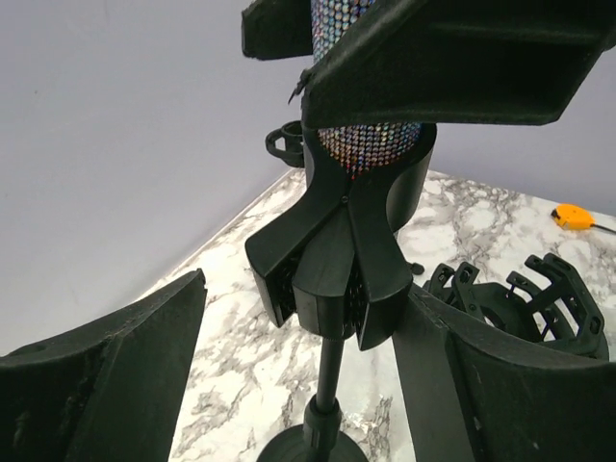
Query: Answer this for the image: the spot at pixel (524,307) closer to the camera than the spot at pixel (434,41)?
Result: no
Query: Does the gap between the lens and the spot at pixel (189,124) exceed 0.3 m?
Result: yes
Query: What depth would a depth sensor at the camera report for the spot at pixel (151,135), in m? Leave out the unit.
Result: 0.446
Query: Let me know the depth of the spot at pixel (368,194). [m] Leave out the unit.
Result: 0.120
